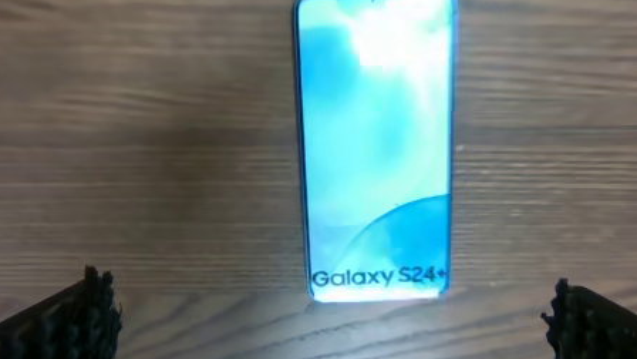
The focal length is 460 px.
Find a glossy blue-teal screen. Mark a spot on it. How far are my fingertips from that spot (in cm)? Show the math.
Where the fingertips would meet: pixel (333, 304), depth ≈ 9.5 cm
Glossy blue-teal screen: pixel (377, 140), depth ≈ 22.9 cm
Ahead = object depth − fingertip depth = 22.9 − 9.5 = 13.4 cm
Right of the fingertips ≈ 2.0 cm
Down from the fingertips ≈ -3.4 cm
Total distance = √(ahead² + right² + down²) = √(13.4² + 2.0² + (-3.4)²) = 14.0 cm
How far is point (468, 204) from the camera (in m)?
0.247
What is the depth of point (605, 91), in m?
0.237
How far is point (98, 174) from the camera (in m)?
0.236
